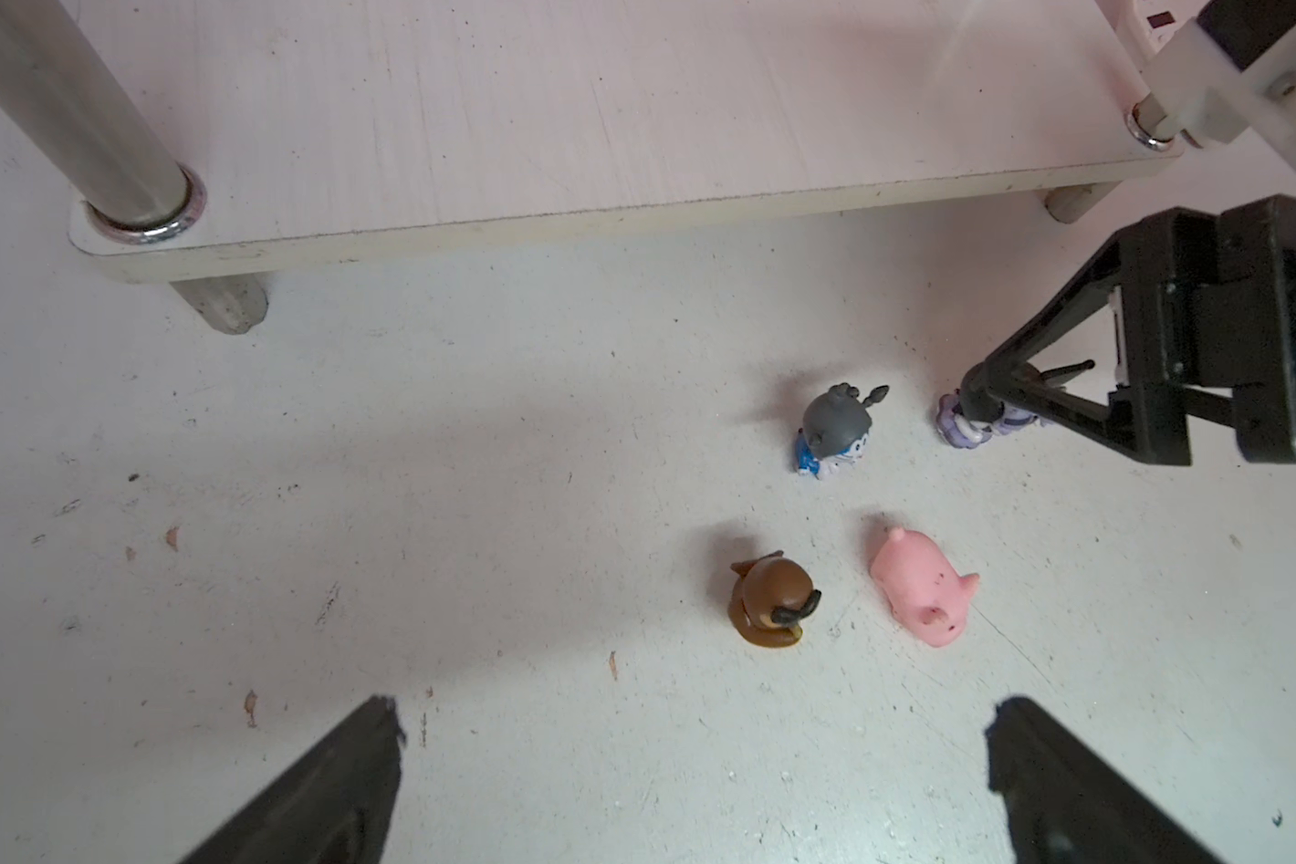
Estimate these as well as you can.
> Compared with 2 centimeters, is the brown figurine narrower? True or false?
False
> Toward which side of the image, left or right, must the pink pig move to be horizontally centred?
Left
